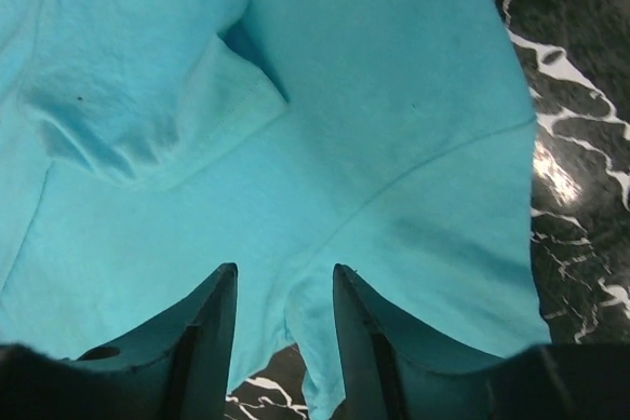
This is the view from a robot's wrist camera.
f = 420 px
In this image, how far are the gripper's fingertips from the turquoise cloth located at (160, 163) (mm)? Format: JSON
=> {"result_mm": 116}
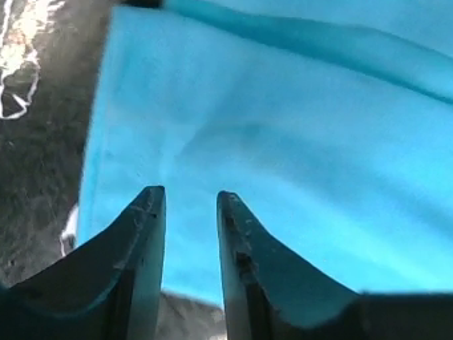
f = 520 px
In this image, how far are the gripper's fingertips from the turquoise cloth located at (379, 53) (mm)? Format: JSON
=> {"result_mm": 68}
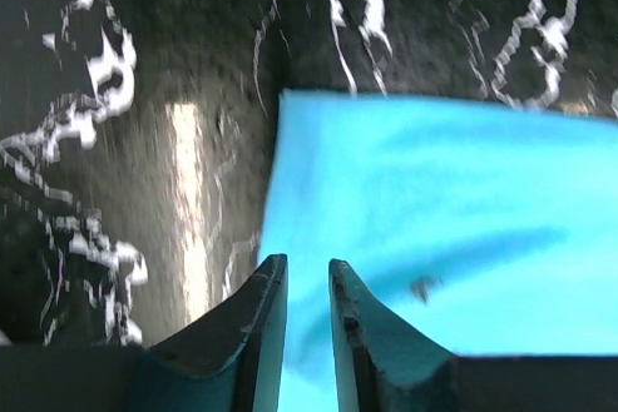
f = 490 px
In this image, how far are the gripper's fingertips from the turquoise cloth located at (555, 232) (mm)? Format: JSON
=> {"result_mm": 105}
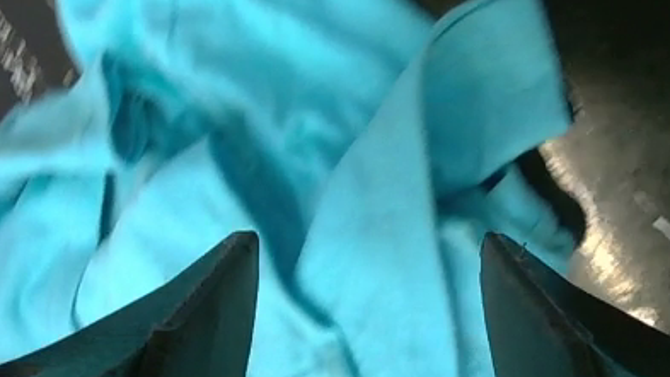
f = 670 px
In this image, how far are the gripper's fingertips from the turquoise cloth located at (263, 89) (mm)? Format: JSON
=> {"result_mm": 92}
